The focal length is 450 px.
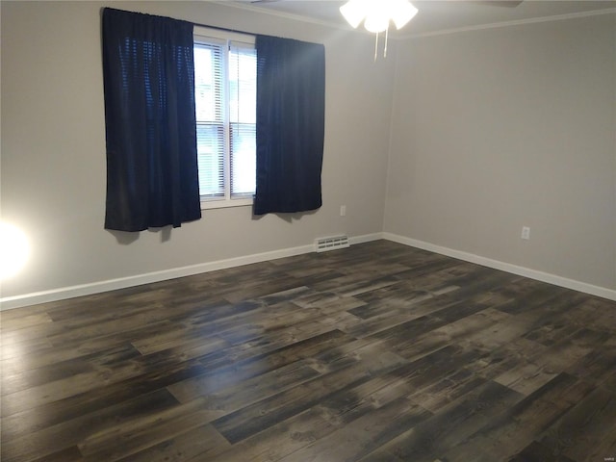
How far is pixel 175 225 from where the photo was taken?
383cm

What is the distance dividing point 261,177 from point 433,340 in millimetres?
2238

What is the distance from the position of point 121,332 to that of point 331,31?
3.49 metres

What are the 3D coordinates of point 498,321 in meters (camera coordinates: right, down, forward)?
(1.44, 0.69, 3.41)

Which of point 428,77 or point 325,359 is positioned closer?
point 325,359

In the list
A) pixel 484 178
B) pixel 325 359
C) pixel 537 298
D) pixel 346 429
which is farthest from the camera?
pixel 484 178

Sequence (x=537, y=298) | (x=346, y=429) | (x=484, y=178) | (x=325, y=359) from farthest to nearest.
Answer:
(x=484, y=178) > (x=537, y=298) > (x=325, y=359) > (x=346, y=429)

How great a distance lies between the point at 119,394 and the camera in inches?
92.7

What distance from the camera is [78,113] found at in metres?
3.30

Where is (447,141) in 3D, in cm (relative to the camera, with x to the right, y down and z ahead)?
(153, -98, 493)

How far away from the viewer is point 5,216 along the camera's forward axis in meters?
3.14

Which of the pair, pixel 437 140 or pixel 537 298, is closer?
pixel 537 298

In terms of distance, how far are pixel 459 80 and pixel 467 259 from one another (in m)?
1.91

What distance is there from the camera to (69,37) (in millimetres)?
3170

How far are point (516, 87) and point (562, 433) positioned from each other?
3.26 meters

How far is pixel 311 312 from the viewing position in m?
3.43

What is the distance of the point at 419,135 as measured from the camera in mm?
5188

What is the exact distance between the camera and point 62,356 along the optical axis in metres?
2.68

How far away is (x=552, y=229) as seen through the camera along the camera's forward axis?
4.22 metres

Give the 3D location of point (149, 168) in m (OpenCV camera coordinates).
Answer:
(-1.27, -0.50, 3.61)

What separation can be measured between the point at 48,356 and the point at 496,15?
438cm

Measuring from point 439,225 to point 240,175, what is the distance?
2.36 meters

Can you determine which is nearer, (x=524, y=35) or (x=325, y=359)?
(x=325, y=359)
